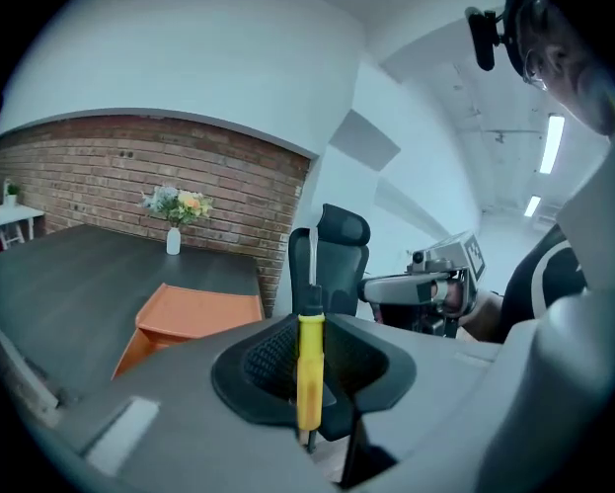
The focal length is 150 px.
Give me the depth of the surface at (385, 271). No need to be exact. Say it as you would aloud.
=> One hundred forty-three centimetres.
Camera-to-box at (193, 310) range? No need to be exact. Say it as you would aloud.
=> Twenty-five centimetres.
what is distance of the surface at (333, 107) to the camera
No need to be exact. Say it as you would aloud.
=> Sixty-six centimetres.
What distance separates the surface at (233, 120) from the camera? No need to be exact. Say it as you would aloud.
=> Fifty-two centimetres.
How much is the distance from the box at (193, 310) to the screwdriver at (310, 366)? No need to be exact. Say it as you would aloud.
=> Twenty-eight centimetres.
Depth reading at the screwdriver at (310, 366)? No need to be exact. Say it as you would aloud.
=> Nine centimetres.
If I'm looking through this camera, how far away is the surface at (252, 298)? No need to be exact. Say it as you would aloud.
=> Thirty-five centimetres.
Tell me the distance between the camera and the surface at (219, 152). No need to be exact. Say it as you would aloud.
=> Sixty-four centimetres.
